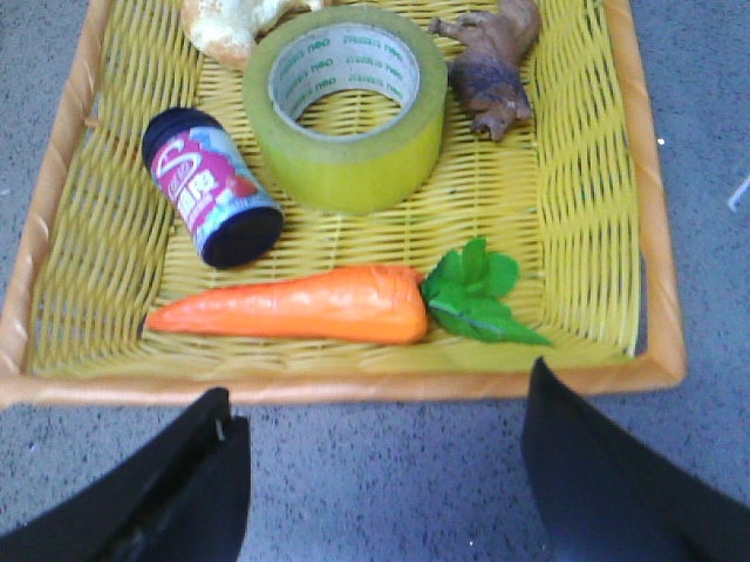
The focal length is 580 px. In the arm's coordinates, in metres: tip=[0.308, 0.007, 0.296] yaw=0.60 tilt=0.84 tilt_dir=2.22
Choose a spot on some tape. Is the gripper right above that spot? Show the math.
Tape: pixel (326, 52)
Going straight down, the gripper lands at: (407, 506)
Offset right in the image ≈ -0.036 m
Offset up in the image ≈ 0.244 m
Image right, in the arm's axes = (cos(yaw), sin(yaw)) = (cos(0.60), sin(0.60)) = (0.825, 0.565)
Image up, in the arm's axes = (-sin(yaw), cos(yaw)) = (-0.565, 0.825)
Move = offset right · image right + offset up · image up = -0.036 · (0.825, 0.565) + 0.244 · (-0.565, 0.825) = (-0.168, 0.181) m
Target = tip + move = (0.308, 0.007) + (-0.168, 0.181) = (0.140, 0.188) m
Length of the move = √((-0.168)² + 0.181²) = 0.247 m
Lined up (within 0.02 m)? 0.247 ≥ 0.02, so no
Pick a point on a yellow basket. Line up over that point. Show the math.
Yellow basket: pixel (566, 198)
Going straight down, the gripper lands at: (407, 506)
Offset right in the image ≈ 0.092 m
Offset up in the image ≈ 0.147 m
Image right, in the arm's axes = (cos(yaw), sin(yaw)) = (cos(0.60), sin(0.60)) = (0.825, 0.565)
Image up, in the arm's axes = (-sin(yaw), cos(yaw)) = (-0.565, 0.825)
Move = offset right · image right + offset up · image up = 0.092 · (0.825, 0.565) + 0.147 · (-0.565, 0.825) = (-0.007, 0.173) m
Target = tip + move = (0.308, 0.007) + (-0.007, 0.173) = (0.301, 0.180) m
Length of the move = √((-0.007)² + 0.173²) = 0.173 m
Lined up to begin with (within 0.02 m)? 0.173 ≥ 0.02, so no
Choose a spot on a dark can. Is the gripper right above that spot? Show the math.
Dark can: pixel (232, 219)
Going straight down, the gripper lands at: (407, 506)
Offset right in the image ≈ -0.078 m
Offset up in the image ≈ 0.125 m
Image right, in the arm's axes = (cos(yaw), sin(yaw)) = (cos(0.60), sin(0.60)) = (0.825, 0.565)
Image up, in the arm's axes = (-sin(yaw), cos(yaw)) = (-0.565, 0.825)
Move = offset right · image right + offset up · image up = -0.078 · (0.825, 0.565) + 0.125 · (-0.565, 0.825) = (-0.135, 0.059) m
Target = tip + move = (0.308, 0.007) + (-0.135, 0.059) = (0.173, 0.066) m
Length of the move = √((-0.135)² + 0.059²) = 0.147 m
Lined up (within 0.02 m)? 0.147 ≥ 0.02, so no
